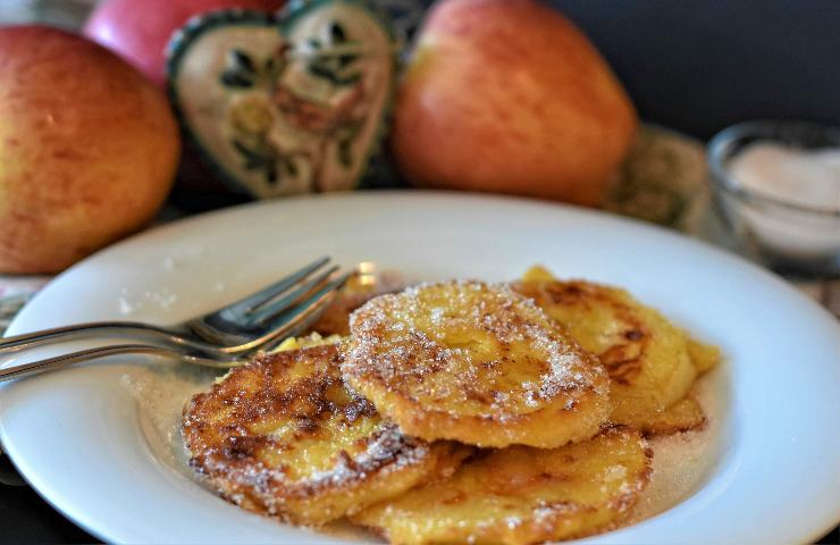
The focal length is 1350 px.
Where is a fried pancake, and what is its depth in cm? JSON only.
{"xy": [303, 439], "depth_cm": 36.6}
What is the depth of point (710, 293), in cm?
47.0
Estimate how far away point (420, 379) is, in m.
0.366
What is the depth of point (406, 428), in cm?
35.2
